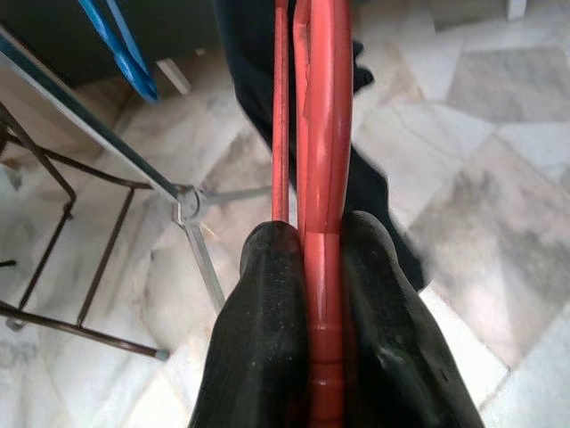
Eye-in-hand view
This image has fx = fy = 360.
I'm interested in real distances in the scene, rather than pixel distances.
**Kindly provide the distance between the spot at pixel [181, 376] and the spot at pixel [339, 238].**
0.888 m

**Find the depth of the spot at pixel [435, 161].**
0.874 m

**Give an estimate of the distance between the spot at pixel [223, 218] and the spot at pixel [302, 281].**
0.987 m

**Is the spot at pixel [280, 167] nearer to the point the photo was taken from than the spot at pixel [339, 238]? (yes/no)**
no

**I need to know which of the spot at pixel [223, 218] and the spot at pixel [181, 376] is farther from the camera.**
the spot at pixel [223, 218]

**Say the depth of the spot at pixel [463, 125].**
0.893 m

